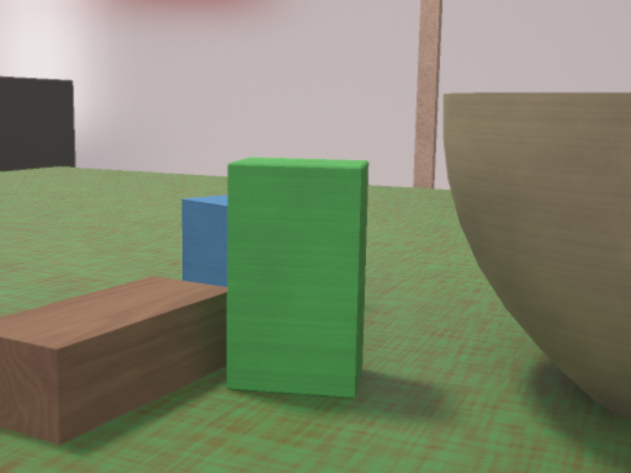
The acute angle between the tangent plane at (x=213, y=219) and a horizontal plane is 90°.
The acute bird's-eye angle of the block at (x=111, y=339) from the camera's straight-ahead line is 28°.
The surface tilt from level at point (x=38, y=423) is 90°.
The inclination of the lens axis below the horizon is 9°.
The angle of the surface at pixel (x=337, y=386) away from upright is 0°.
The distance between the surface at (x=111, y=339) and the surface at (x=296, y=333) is 0.07 m.
